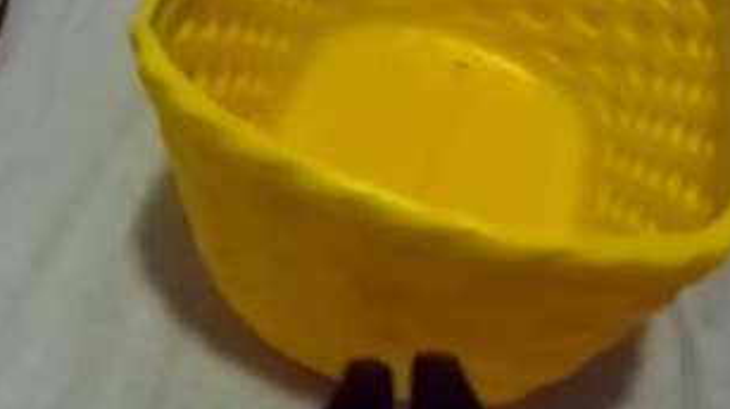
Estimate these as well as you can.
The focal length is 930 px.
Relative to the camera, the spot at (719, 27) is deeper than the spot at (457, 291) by 10 centimeters.
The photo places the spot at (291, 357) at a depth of 30 centimeters.
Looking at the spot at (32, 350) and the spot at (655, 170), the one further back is the spot at (655, 170).
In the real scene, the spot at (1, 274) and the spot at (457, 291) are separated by 16 centimeters, point to point.
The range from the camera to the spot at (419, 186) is 35 centimeters.
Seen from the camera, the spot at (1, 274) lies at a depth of 30 centimeters.
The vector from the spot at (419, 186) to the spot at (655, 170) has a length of 9 centimeters.
